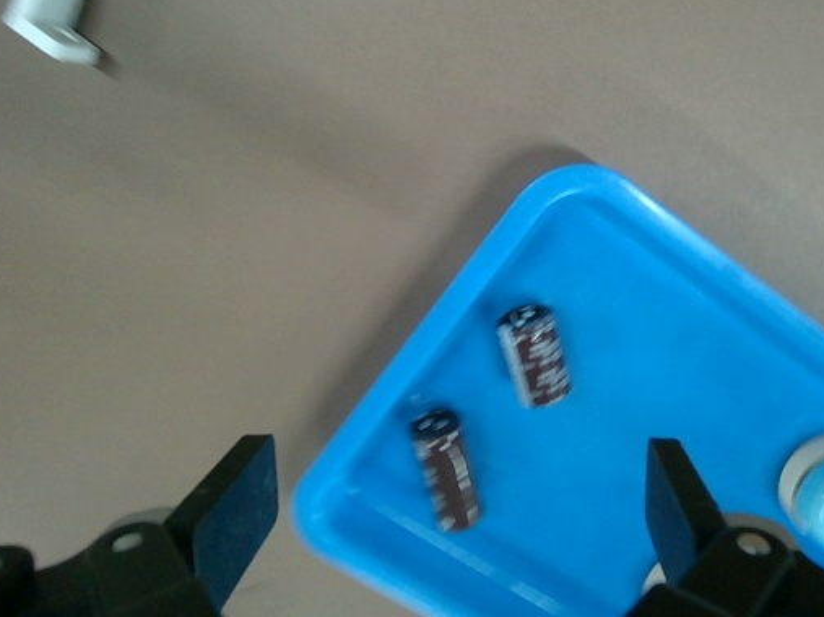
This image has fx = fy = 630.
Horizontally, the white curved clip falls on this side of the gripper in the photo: left
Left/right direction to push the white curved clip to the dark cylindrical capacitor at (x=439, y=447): right.
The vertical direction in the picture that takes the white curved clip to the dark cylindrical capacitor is down.
